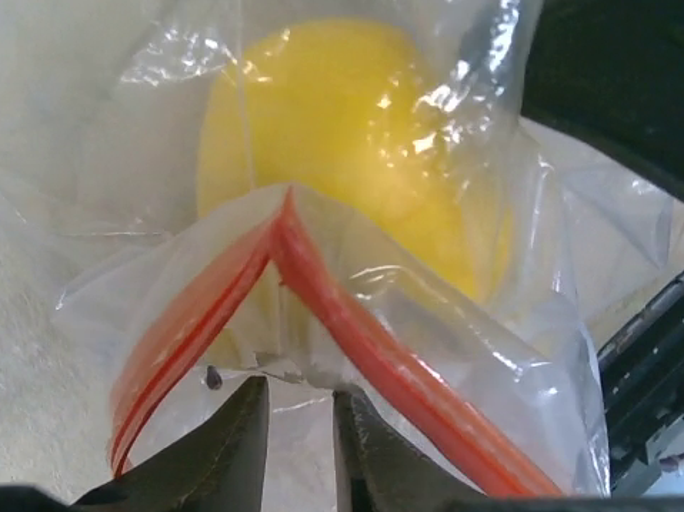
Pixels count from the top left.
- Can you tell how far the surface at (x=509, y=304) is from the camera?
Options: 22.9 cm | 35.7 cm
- 22.9 cm
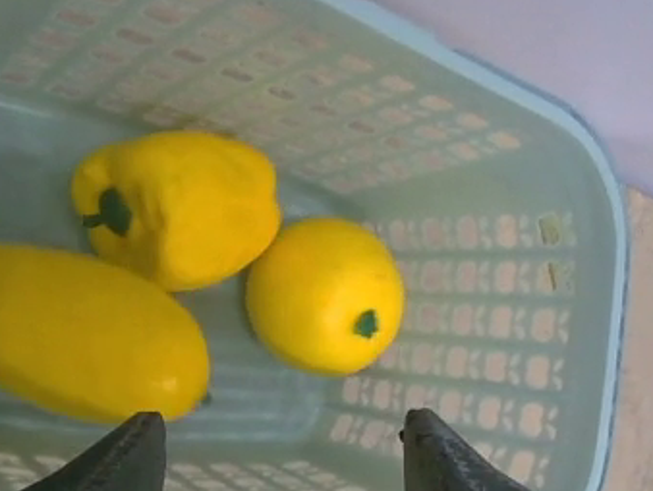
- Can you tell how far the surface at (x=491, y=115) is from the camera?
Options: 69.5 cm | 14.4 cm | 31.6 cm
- 31.6 cm
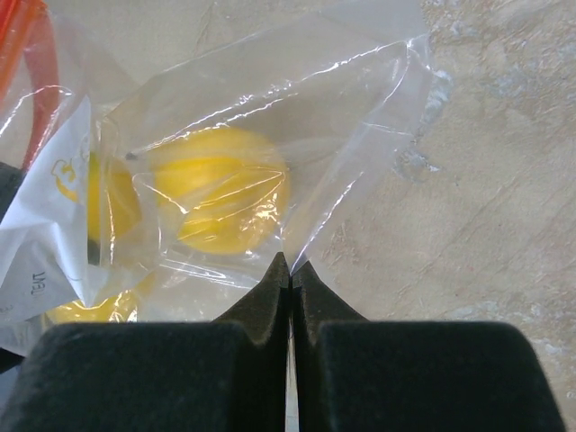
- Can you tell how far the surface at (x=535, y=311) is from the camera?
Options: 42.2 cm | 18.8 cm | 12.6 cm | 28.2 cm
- 18.8 cm
